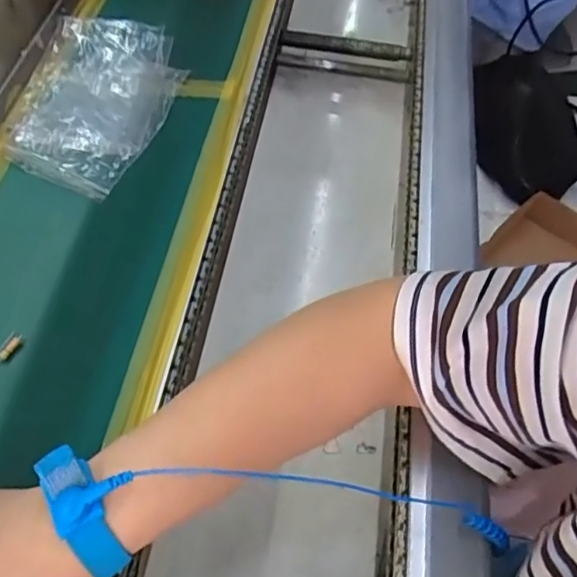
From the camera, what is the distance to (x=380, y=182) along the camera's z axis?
662 millimetres

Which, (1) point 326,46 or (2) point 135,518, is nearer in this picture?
(2) point 135,518

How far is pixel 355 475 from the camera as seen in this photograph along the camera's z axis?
470 millimetres

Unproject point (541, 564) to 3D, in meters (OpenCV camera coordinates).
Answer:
(0.120, 0.131, 0.280)

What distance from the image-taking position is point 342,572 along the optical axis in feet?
1.427

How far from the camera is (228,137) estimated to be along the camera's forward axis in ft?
1.699

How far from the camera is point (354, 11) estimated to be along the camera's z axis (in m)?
0.864

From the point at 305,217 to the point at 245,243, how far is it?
0.245 feet

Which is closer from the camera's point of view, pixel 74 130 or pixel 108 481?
pixel 108 481

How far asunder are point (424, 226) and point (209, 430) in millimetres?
269

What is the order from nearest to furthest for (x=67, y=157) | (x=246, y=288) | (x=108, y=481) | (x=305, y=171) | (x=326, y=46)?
(x=108, y=481) → (x=67, y=157) → (x=246, y=288) → (x=305, y=171) → (x=326, y=46)

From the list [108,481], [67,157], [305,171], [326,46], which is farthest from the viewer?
[326,46]

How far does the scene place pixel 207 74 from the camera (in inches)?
28.60

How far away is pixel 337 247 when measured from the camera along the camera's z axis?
1.985 ft

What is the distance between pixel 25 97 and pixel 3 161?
7.4 centimetres

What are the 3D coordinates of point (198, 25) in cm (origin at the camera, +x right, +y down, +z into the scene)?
(-10.4, -30.5, 69.0)

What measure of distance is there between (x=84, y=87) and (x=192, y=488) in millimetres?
401

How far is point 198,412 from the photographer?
30.2 cm

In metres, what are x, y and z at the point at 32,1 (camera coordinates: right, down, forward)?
(-0.294, -0.329, 0.680)

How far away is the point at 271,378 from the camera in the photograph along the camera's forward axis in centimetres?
31.3

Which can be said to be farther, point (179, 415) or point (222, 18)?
point (222, 18)

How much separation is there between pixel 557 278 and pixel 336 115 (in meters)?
0.446

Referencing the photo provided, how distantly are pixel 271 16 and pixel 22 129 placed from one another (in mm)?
296
